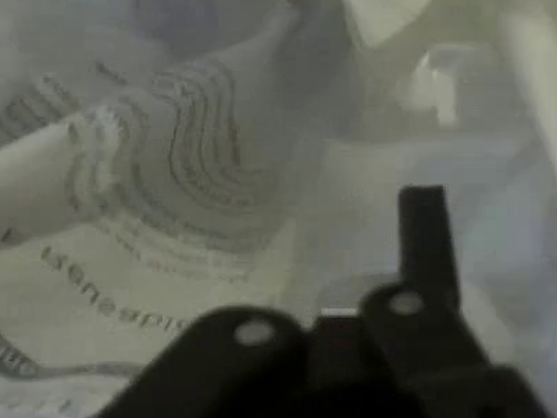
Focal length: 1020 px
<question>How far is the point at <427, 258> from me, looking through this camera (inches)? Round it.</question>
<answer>6 inches.</answer>
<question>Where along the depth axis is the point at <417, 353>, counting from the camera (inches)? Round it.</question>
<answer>5 inches.</answer>
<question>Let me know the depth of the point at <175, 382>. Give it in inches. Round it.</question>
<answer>4 inches.</answer>
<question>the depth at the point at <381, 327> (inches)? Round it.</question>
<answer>5 inches.</answer>
